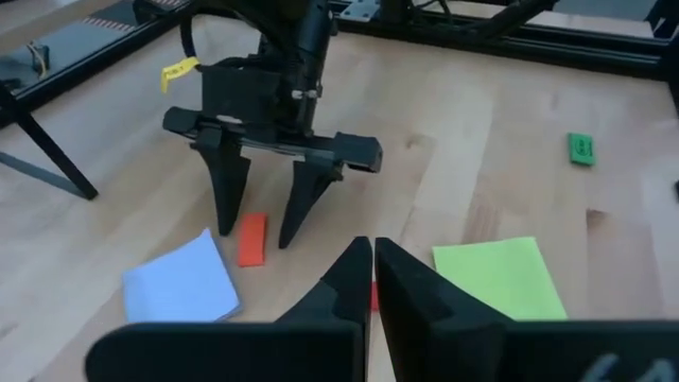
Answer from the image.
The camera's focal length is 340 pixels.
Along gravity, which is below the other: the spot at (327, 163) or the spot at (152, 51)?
The spot at (152, 51).

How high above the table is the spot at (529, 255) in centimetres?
1.8 cm.

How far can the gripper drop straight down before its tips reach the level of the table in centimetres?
14.5 cm.

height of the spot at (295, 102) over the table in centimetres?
10.4 cm.

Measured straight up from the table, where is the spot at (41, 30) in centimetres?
13.9 cm.

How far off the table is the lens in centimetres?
24.0 cm.

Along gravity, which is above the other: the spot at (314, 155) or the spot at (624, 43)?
The spot at (314, 155).

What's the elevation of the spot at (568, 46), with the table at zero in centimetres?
1.6 cm.

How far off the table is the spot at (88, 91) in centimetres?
0.0 cm.

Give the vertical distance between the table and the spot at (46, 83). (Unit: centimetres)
2.0 cm.

